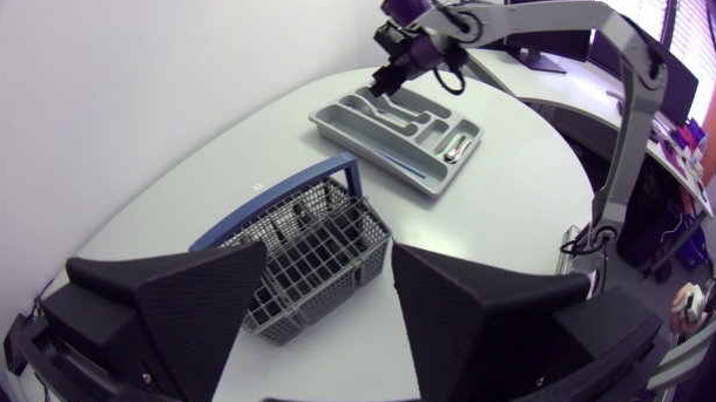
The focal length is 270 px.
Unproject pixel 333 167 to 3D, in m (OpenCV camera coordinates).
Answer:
(-0.025, -0.036, 0.279)

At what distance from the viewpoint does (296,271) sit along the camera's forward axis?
0.312 meters

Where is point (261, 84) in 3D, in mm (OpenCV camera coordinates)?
(-295, -352, 718)

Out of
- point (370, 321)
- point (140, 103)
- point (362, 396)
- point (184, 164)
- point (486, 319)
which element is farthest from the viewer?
point (184, 164)

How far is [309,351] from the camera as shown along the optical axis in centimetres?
34.7

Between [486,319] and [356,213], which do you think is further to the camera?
[356,213]

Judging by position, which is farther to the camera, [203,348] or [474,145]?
[474,145]

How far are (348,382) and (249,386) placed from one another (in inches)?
5.78

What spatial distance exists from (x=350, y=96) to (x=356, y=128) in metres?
0.103

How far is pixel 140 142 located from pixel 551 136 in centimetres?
116.4

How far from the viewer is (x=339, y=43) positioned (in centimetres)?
87.8

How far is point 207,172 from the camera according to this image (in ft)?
1.898

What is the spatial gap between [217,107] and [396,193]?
53.9 cm

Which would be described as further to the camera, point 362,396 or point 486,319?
point 362,396

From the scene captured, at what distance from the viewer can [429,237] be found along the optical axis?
468mm

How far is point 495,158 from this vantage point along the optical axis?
0.593 m

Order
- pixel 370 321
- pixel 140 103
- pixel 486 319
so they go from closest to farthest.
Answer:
pixel 486 319 → pixel 370 321 → pixel 140 103

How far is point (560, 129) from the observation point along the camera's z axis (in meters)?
1.737

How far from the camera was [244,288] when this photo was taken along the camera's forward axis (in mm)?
89

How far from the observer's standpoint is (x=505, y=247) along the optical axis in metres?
0.445

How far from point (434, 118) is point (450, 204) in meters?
0.234

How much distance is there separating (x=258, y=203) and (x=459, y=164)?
0.434 metres

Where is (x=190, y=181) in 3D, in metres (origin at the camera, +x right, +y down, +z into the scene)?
(-0.411, -0.042, 0.562)
